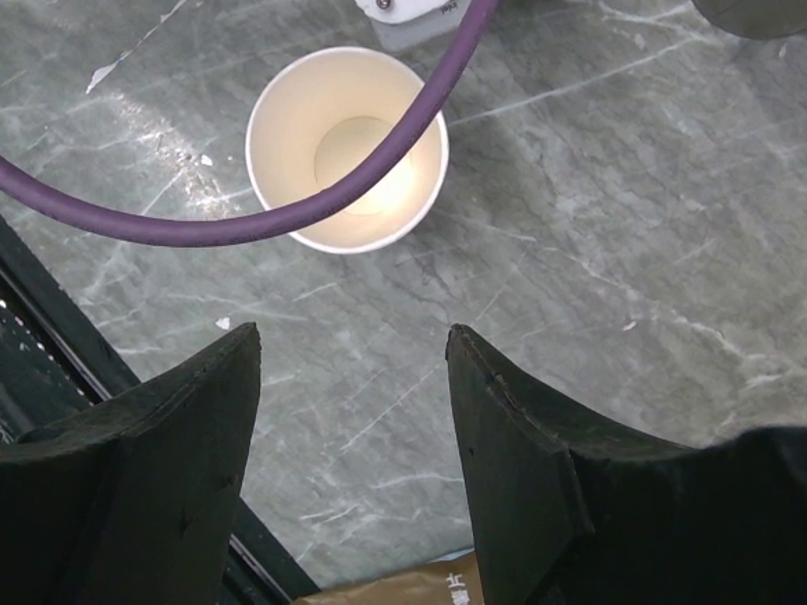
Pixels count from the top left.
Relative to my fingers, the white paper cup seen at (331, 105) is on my left.
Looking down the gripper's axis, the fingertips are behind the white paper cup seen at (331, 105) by 18 centimeters.
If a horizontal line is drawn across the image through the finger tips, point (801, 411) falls below it.
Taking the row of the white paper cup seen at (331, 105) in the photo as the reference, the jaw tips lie below it.
